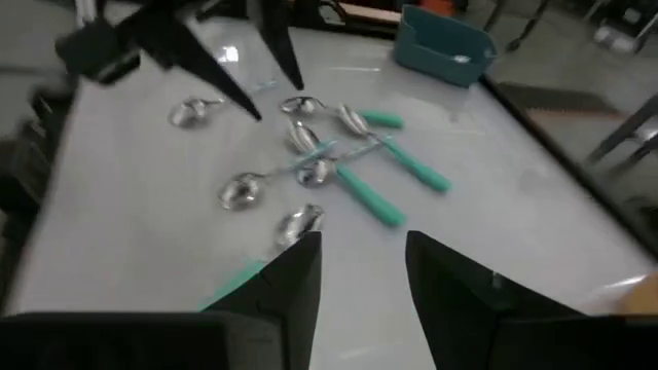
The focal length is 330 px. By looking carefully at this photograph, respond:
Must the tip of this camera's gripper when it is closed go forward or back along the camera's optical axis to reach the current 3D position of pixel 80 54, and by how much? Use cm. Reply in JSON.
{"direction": "forward", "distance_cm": 7.8}

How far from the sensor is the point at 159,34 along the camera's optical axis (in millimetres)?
198

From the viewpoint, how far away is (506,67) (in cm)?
325.8

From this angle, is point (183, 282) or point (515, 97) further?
point (515, 97)

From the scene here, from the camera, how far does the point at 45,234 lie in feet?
0.89

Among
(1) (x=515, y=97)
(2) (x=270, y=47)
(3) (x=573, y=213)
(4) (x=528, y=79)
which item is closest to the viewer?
(2) (x=270, y=47)

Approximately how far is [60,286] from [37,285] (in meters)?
0.01

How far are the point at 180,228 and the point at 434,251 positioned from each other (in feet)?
0.91

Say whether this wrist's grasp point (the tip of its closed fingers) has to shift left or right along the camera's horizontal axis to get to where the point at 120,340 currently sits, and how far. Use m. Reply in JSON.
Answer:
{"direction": "left", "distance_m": 0.033}

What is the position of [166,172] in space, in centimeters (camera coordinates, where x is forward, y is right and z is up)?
(34.7, -17.3, 1.4)

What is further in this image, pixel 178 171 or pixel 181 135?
pixel 181 135

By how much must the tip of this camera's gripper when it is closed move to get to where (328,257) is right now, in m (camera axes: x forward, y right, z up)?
(0.220, -0.013, -0.053)

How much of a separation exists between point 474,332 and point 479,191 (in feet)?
1.44

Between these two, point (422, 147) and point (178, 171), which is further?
point (422, 147)

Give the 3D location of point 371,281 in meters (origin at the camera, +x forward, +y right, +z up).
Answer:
(0.324, 0.039, -0.093)

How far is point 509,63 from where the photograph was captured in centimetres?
334.3

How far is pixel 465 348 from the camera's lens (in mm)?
69

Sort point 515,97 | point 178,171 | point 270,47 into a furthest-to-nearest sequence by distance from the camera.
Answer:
point 515,97
point 178,171
point 270,47

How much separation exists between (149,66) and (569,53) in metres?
5.04

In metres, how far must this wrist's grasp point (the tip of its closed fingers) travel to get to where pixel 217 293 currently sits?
0.21

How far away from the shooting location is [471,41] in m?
0.73

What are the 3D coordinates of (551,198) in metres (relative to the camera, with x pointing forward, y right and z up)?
(0.498, 0.332, -0.020)

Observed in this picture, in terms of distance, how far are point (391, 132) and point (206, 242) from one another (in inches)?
12.51

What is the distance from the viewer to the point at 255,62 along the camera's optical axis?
0.54 m

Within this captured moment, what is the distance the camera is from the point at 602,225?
1.590ft

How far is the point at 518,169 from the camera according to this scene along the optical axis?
20.86 inches

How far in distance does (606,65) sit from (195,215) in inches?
212.69
